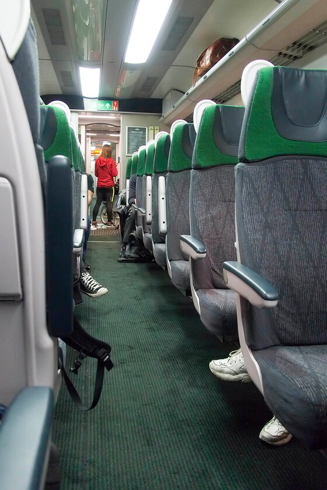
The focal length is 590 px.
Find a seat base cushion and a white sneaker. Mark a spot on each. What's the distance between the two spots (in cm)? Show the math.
Seat base cushion: pixel (219, 312), depth ≈ 195.1 cm
White sneaker: pixel (230, 367), depth ≈ 215.7 cm
Difference across the image ≈ 23.4 cm
Depth difference = 215.7 − 195.1 = 20.6 cm
Total distance = √(difference across the image² + depth difference²) = √(23.4² + 20.6²) = 31.2 cm
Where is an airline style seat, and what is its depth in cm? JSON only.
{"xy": [214, 218], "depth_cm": 230.7}
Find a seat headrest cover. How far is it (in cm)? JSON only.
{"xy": [218, 136], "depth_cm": 227.9}
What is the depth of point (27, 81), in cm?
126.8
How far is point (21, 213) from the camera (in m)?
1.27
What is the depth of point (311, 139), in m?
1.78
